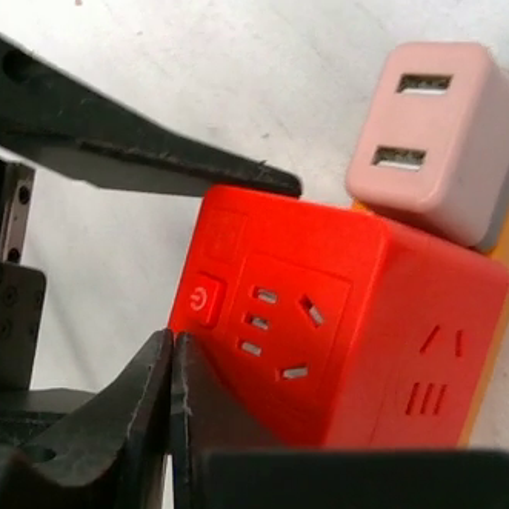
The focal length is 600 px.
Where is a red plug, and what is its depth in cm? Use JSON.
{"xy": [343, 320], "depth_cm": 12.2}
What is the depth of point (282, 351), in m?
0.131
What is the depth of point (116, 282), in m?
0.314
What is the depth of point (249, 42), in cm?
27.5
